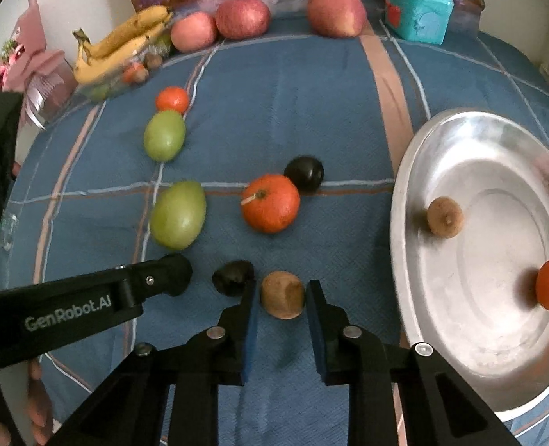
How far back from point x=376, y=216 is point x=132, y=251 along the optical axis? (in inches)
1.2 inches.
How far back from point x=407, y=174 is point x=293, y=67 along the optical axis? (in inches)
3.6 inches.
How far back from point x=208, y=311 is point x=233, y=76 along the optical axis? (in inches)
3.0 inches.
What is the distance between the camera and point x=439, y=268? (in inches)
5.1 inches.
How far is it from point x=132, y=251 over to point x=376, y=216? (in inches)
7.7 inches.
